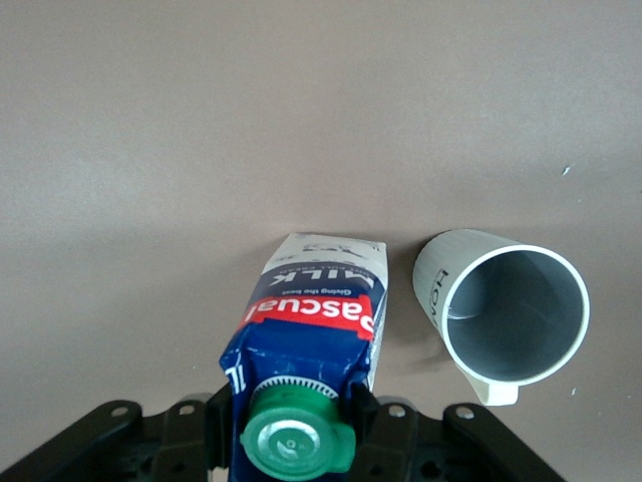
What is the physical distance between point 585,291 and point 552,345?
0.041 meters

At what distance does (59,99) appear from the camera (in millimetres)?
293

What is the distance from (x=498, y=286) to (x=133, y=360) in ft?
1.004

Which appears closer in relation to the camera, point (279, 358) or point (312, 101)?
point (279, 358)

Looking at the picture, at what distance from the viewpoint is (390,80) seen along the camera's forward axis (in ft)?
0.939

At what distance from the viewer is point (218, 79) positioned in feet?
0.946

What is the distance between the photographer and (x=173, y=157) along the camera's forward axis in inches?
11.76

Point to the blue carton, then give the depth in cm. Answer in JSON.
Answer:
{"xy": [315, 320], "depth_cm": 13.1}

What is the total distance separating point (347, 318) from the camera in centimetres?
13.3

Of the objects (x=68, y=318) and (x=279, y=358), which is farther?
(x=68, y=318)

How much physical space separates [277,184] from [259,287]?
0.151 m

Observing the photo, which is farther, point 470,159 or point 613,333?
point 613,333

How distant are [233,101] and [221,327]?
7.06 inches

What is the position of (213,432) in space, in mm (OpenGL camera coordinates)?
(-32, -53, -110)

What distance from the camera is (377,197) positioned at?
30.1cm

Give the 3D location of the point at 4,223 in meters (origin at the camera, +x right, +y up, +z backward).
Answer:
(-0.257, 0.018, -0.310)

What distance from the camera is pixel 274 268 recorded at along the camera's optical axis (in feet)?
0.602

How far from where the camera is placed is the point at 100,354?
0.328 meters
